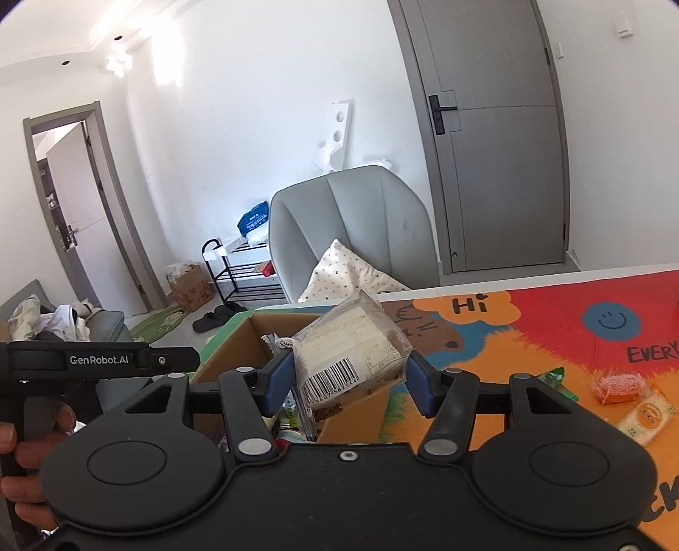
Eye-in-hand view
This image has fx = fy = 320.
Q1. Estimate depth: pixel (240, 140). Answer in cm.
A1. 188.6cm

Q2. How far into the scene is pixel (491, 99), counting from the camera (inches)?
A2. 56.0in

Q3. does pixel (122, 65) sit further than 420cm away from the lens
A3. No

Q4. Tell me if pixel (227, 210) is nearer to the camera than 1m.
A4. No

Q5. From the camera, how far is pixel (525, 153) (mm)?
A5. 1511mm

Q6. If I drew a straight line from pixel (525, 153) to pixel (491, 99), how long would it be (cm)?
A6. 36.5cm

